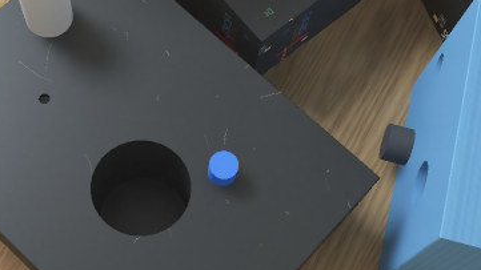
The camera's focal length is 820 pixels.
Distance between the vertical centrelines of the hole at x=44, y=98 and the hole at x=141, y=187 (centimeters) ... 6.0
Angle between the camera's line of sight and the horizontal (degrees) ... 69
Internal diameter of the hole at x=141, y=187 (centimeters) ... 4.4
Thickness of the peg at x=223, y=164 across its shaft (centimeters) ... 1.3
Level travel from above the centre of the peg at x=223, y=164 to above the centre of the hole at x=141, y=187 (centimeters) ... 3.6
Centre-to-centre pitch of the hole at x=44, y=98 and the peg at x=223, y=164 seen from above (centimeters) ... 8.6
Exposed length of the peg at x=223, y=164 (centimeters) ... 1.0
